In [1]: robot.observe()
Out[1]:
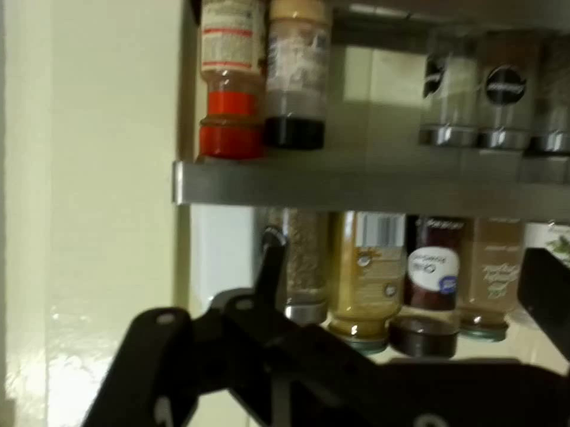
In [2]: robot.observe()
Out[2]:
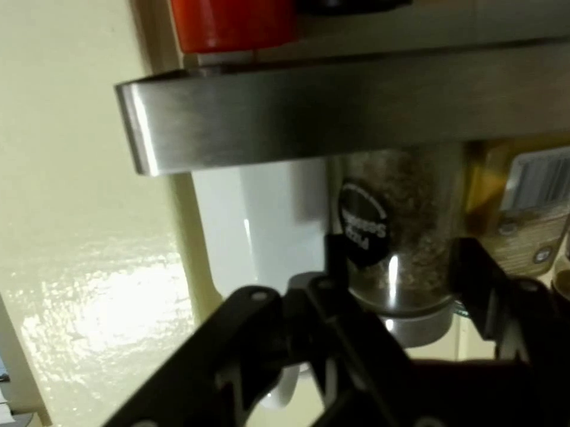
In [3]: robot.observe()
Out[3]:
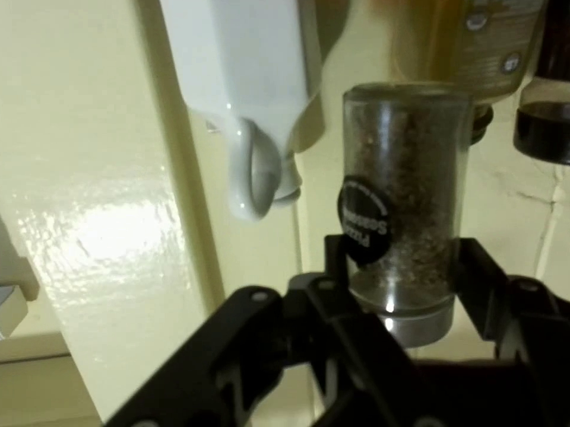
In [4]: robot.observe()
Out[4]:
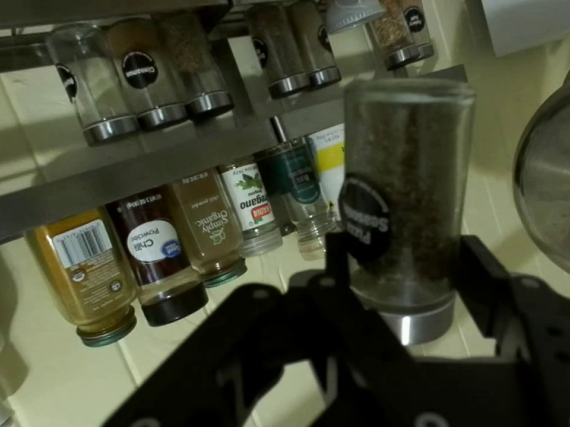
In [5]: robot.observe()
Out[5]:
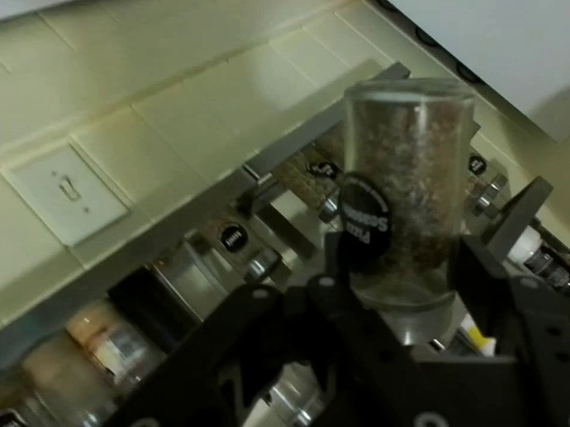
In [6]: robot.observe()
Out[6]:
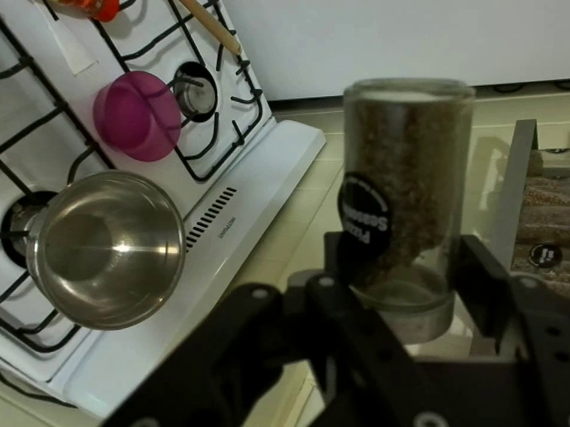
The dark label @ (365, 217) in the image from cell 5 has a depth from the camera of 13.9 centimeters.
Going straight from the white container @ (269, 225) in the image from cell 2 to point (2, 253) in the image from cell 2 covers 12.7 centimeters.
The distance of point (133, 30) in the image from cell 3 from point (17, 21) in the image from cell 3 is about 4.5 centimeters.
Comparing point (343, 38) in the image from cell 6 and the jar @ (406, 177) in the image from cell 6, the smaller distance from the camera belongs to the jar @ (406, 177) in the image from cell 6.
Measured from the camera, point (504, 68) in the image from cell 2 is 11.4 centimeters away.
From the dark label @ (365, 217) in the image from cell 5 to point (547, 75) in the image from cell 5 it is 63.7 centimeters.
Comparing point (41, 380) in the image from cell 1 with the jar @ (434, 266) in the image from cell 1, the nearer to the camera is the jar @ (434, 266) in the image from cell 1.
